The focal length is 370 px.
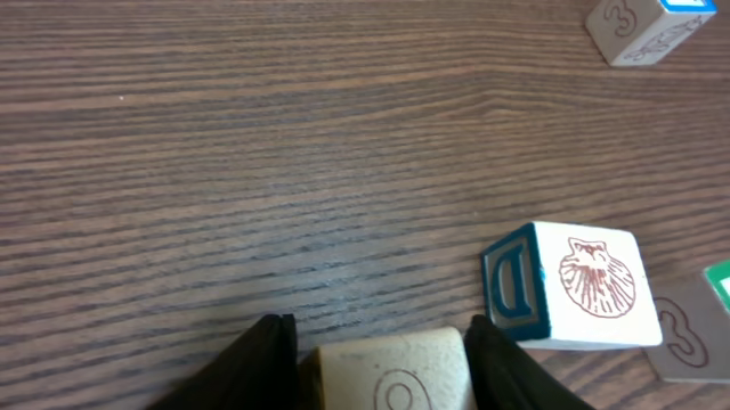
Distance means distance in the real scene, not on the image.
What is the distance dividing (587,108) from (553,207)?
57 mm

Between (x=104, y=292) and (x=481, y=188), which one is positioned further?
(x=481, y=188)

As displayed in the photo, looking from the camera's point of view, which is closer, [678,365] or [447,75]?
[678,365]

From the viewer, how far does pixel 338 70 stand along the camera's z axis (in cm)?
14.2

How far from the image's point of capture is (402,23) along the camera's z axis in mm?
159

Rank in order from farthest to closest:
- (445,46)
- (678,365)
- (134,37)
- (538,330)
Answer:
(445,46), (134,37), (678,365), (538,330)

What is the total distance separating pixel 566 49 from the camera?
0.174 meters

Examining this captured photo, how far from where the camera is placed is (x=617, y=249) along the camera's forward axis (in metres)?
0.095

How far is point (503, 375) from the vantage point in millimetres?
66

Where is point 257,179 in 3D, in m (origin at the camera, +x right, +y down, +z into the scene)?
(-0.035, -0.008, 0.117)

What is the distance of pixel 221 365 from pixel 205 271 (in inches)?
1.69

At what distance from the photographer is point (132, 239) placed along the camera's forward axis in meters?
0.102

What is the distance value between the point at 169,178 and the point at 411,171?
0.253 feet

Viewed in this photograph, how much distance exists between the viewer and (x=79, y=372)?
8.8 centimetres

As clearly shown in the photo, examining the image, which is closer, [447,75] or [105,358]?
[105,358]

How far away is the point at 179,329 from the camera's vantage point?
0.095 meters

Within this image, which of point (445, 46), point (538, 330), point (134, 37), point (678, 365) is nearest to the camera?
point (538, 330)

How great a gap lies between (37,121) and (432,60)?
0.139 metres

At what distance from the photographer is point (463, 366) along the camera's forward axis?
76 mm

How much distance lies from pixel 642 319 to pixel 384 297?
2.55 inches

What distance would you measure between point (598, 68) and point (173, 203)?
189 millimetres

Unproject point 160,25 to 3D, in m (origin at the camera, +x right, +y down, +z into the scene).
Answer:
(-0.076, -0.066, 0.134)

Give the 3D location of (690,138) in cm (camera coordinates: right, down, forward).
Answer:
(14.5, -3.0, 16.4)
